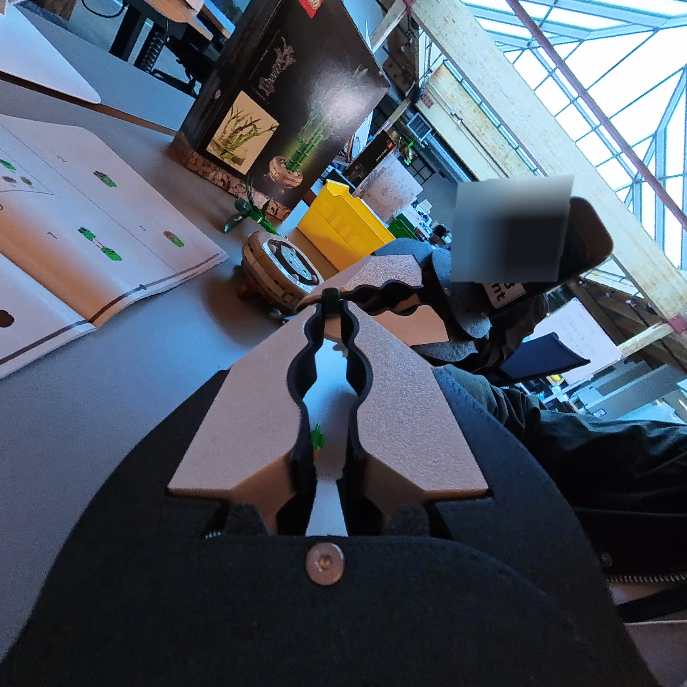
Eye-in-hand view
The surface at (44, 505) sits 13.0 centimeters from the camera.
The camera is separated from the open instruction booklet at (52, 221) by 19.6 centimeters.
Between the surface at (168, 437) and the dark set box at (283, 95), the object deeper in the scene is the dark set box at (283, 95).
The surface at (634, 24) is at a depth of 486.8 centimeters.
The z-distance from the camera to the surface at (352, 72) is 43.5 centimeters.
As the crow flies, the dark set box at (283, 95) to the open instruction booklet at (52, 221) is 34.1 centimeters.
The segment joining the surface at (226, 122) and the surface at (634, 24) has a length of 778.3 centimeters.
